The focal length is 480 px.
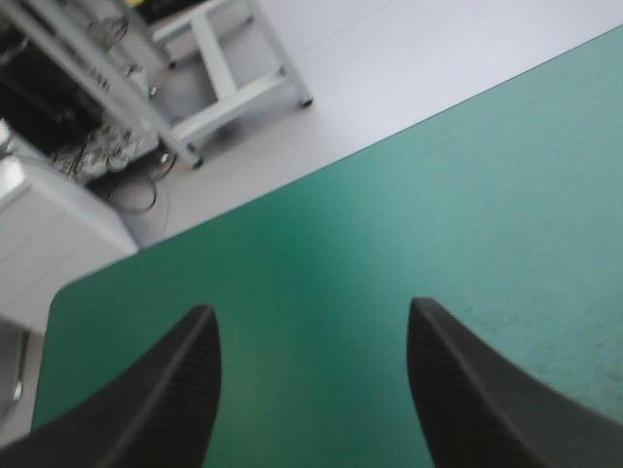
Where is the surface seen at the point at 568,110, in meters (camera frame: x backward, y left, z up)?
(-0.527, -0.283, 0.107)

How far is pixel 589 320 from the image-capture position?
0.396m

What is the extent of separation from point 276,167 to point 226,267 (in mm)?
1237

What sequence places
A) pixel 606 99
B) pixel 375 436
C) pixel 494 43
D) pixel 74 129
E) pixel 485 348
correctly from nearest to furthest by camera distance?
pixel 485 348 < pixel 375 436 < pixel 606 99 < pixel 494 43 < pixel 74 129

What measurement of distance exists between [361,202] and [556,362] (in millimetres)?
257

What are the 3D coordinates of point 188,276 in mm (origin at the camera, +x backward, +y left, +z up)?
(-600, 149, -83)

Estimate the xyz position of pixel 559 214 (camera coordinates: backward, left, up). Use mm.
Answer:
(-461, -238, -5)

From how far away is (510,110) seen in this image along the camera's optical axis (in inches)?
22.01

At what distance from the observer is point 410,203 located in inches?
21.06

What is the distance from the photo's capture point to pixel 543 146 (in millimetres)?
512

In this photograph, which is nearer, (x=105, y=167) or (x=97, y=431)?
(x=97, y=431)

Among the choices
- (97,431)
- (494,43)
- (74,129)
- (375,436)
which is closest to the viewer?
(97,431)

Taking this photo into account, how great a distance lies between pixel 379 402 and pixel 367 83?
159.9cm

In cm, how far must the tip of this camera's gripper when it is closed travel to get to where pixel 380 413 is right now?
33.6

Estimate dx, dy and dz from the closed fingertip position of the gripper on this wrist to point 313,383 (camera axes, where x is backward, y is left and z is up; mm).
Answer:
(-336, -4, -133)

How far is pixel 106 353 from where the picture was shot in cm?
57.7

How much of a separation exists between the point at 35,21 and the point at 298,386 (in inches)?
67.37

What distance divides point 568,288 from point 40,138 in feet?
7.462

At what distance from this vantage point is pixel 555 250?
1.451ft

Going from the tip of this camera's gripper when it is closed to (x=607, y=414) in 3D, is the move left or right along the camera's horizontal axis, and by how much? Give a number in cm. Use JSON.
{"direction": "right", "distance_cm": 21.8}

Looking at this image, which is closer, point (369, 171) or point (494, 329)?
point (494, 329)

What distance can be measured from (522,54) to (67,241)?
1526mm

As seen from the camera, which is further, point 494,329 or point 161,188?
point 161,188

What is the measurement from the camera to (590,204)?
17.89 inches

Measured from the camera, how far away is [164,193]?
1.983 meters

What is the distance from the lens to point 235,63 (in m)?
2.394

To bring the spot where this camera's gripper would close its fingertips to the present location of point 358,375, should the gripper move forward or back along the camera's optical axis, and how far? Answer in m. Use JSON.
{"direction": "forward", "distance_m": 0.324}
